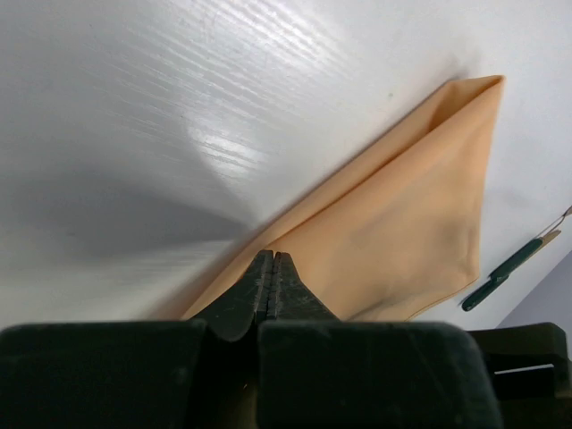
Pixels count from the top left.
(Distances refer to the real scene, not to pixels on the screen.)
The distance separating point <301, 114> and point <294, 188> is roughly 3.3cm.
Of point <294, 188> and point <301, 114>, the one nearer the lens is point <301, 114>.
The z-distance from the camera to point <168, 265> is 14.1cm.
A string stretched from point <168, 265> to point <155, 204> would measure 3.1cm.
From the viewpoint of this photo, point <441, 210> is 22.9cm away.
